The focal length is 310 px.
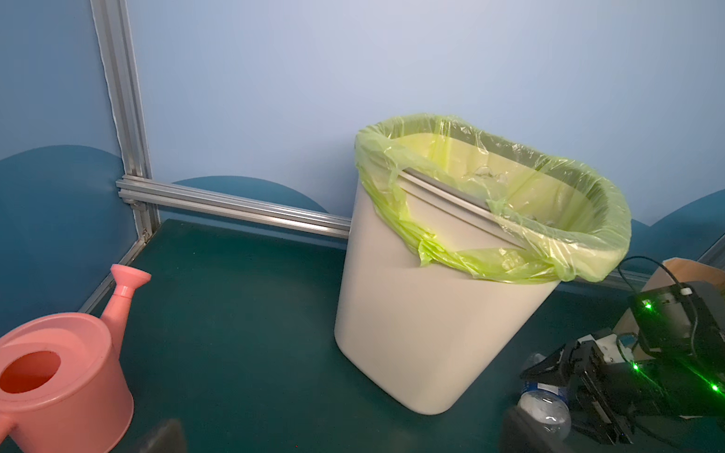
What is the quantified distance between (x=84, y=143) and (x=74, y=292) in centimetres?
20.5

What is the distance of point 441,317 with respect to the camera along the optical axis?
32.7cm

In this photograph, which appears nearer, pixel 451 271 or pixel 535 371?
pixel 451 271

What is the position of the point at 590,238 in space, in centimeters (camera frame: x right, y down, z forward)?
(16.7, 0.9, 24.6)

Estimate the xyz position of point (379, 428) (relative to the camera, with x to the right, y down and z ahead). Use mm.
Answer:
(21, 242, 390)

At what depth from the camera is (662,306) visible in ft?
1.145

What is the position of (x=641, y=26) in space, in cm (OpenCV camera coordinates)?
(39.0, -26.1, 50.1)

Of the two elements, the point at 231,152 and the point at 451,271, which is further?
the point at 231,152

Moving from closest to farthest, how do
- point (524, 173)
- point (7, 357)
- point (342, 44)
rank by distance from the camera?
point (7, 357) < point (524, 173) < point (342, 44)

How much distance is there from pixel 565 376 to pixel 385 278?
0.288 meters

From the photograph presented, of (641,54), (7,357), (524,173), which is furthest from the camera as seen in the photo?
(641,54)

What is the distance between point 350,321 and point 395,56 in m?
0.370

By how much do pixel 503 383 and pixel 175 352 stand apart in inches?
19.28

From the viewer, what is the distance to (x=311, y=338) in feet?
1.539

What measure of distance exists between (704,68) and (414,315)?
22.94 inches

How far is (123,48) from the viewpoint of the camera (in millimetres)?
446

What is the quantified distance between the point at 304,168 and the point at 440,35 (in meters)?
0.286

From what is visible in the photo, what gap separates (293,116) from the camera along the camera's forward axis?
53.0 cm

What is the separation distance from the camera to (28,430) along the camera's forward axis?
0.222 m

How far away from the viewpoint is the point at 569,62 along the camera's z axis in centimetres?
51.8

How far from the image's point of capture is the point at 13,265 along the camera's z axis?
0.332m

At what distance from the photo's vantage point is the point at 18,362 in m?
0.234

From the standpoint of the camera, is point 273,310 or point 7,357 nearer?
point 7,357
